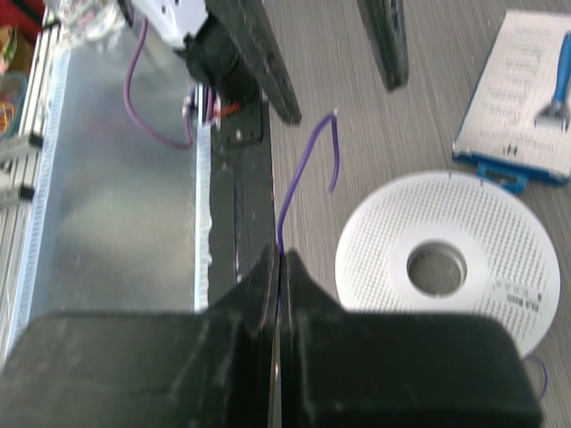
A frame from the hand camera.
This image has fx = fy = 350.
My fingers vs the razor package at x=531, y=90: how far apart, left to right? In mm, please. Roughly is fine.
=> Right: 269 mm
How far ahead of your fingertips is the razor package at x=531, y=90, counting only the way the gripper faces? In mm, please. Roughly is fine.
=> Roughly 266 mm
